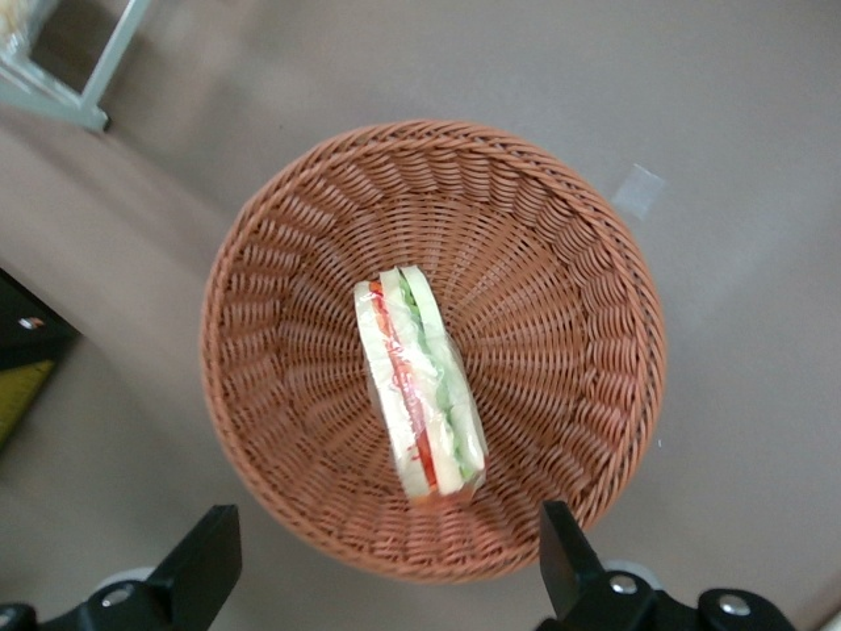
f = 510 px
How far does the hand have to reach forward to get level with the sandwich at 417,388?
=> about 0.117 m
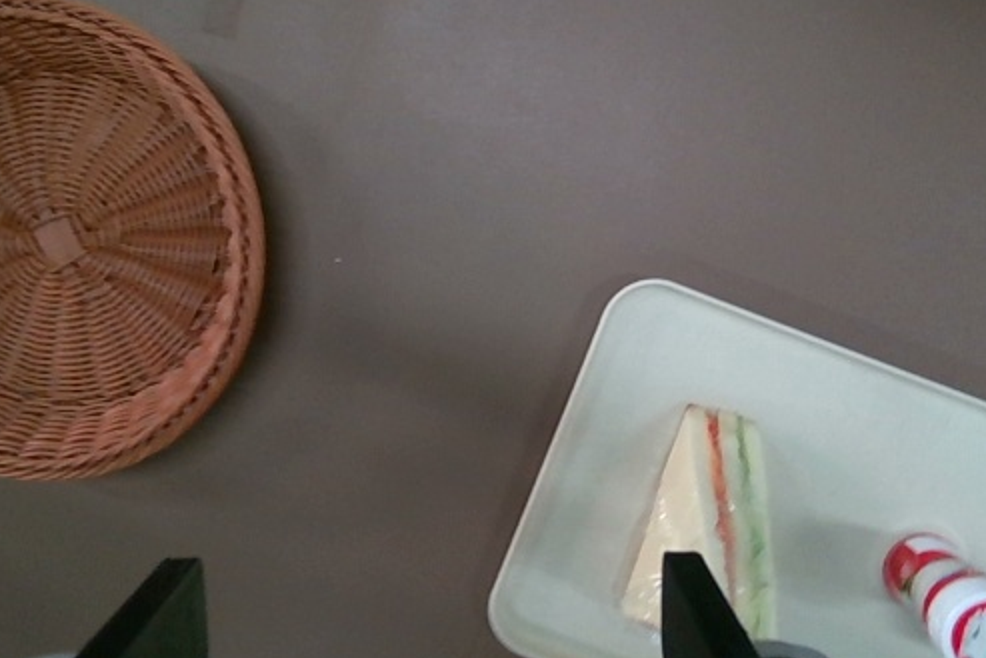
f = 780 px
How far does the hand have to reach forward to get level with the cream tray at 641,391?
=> about 0.328 m
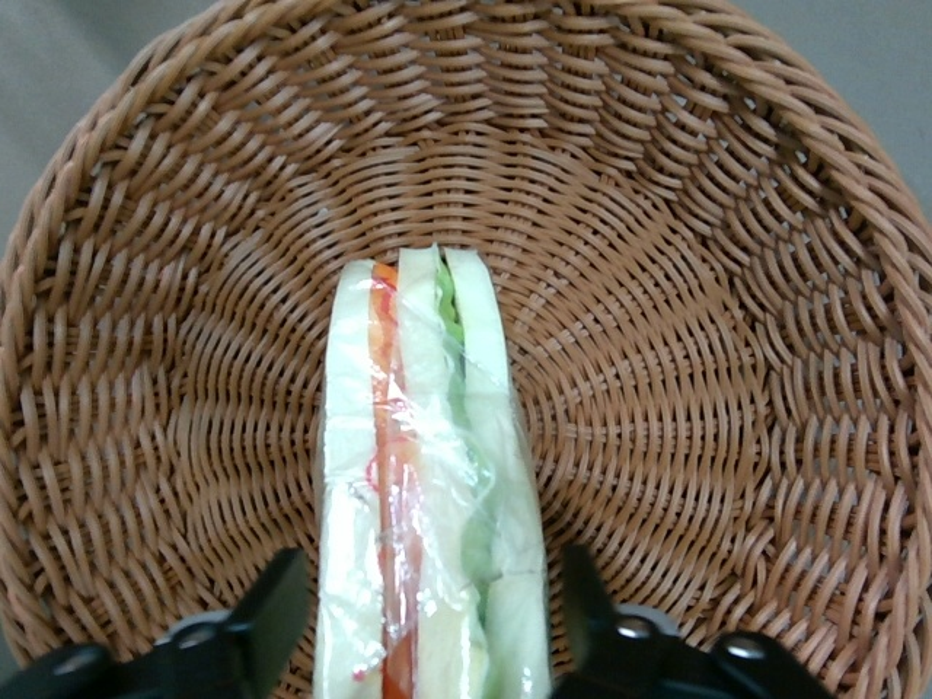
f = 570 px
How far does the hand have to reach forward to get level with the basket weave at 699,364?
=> about 0.040 m
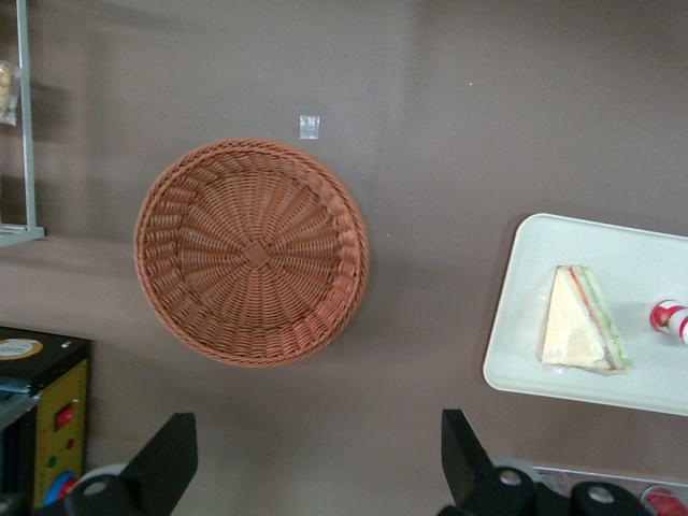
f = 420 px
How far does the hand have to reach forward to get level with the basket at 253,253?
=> about 0.406 m
